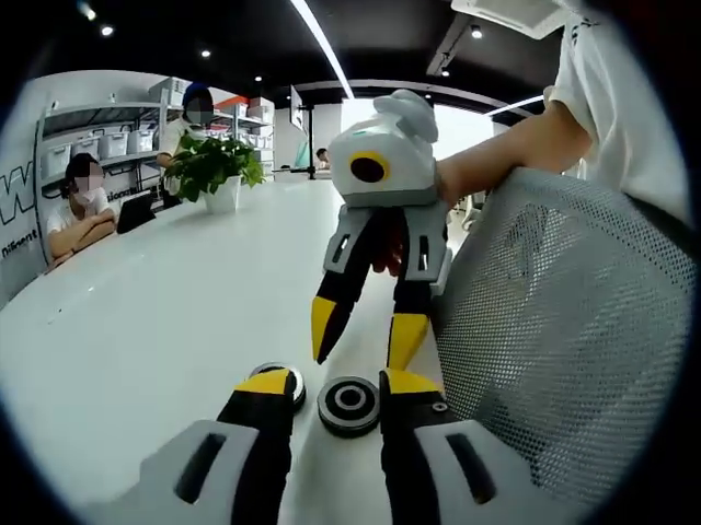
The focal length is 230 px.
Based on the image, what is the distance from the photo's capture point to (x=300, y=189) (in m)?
1.208

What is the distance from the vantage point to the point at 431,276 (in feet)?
0.476

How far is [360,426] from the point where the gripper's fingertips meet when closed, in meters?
0.040

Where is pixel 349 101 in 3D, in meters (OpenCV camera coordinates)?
(0.124, -4.001, 4.630)

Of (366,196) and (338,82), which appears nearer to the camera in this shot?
(366,196)

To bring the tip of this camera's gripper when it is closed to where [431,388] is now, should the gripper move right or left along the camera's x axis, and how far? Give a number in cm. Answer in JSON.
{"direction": "right", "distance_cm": 3.3}

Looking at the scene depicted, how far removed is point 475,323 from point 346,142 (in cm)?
18.8

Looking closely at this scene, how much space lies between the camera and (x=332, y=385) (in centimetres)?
14.2

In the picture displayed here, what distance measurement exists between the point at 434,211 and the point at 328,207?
631 mm

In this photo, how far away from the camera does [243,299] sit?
0.862 ft

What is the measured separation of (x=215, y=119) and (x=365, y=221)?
12.670ft

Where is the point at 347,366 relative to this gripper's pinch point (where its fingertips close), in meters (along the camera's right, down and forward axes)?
(-0.001, 0.026, 0.063)

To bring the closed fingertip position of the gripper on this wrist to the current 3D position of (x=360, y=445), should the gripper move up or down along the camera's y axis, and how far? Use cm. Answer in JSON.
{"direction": "down", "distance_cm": 5.6}

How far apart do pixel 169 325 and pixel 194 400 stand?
11.8 centimetres

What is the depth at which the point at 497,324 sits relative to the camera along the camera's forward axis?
0.163 metres

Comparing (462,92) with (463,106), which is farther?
(463,106)

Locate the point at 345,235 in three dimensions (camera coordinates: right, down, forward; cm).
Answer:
(0.1, -2.5, 19.2)

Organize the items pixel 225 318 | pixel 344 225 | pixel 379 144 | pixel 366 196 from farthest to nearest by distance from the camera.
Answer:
pixel 225 318, pixel 344 225, pixel 366 196, pixel 379 144

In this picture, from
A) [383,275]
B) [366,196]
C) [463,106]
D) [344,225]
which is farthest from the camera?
[463,106]

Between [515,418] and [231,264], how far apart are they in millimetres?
411

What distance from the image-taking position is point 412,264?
0.503 feet

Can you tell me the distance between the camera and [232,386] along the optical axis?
0.492 feet

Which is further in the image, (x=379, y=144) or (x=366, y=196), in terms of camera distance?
(x=366, y=196)

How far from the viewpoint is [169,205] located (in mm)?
1163

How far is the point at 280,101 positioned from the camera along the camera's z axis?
4.526 m

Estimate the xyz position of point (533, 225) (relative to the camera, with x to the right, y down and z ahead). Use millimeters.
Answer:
(171, -36, 156)

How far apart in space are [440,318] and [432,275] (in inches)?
4.66
